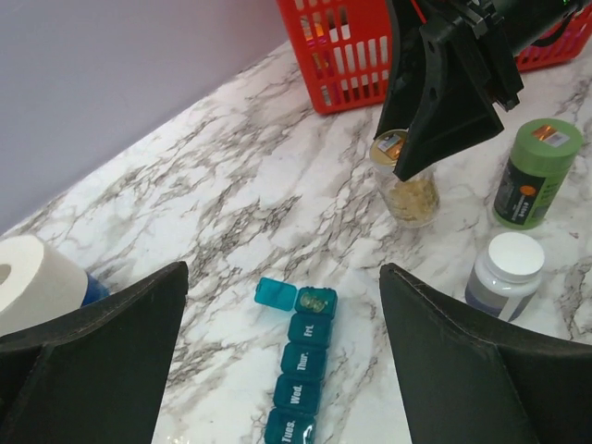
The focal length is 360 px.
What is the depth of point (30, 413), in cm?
6.5
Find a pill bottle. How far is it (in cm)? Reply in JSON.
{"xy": [504, 281], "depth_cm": 27.6}
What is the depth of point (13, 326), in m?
0.333
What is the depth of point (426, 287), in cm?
11.4
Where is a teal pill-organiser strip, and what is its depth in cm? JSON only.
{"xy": [297, 395], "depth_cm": 30.8}
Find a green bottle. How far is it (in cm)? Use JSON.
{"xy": [548, 143], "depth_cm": 30.4}
